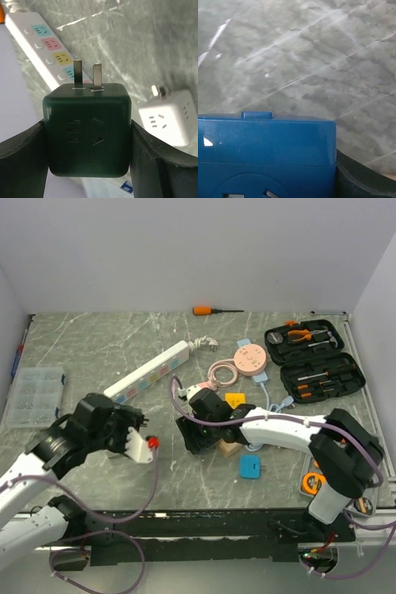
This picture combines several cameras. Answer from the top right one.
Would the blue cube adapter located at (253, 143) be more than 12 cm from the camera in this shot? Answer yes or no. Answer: No.
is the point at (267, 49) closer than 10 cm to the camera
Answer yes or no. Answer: No.
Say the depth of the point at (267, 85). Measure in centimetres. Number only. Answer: 16.7
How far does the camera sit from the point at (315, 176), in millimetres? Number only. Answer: 89
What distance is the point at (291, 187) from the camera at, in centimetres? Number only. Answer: 8.8
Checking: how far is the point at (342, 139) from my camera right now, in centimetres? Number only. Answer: 17.4
